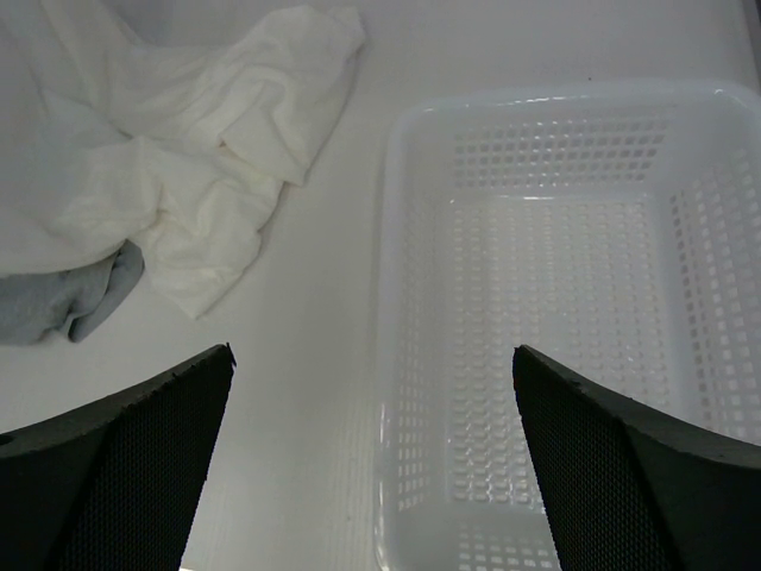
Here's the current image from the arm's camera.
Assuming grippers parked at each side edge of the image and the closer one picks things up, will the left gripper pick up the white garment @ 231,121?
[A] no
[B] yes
[B]
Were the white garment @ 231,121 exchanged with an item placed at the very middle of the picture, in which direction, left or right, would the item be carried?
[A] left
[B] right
[A]
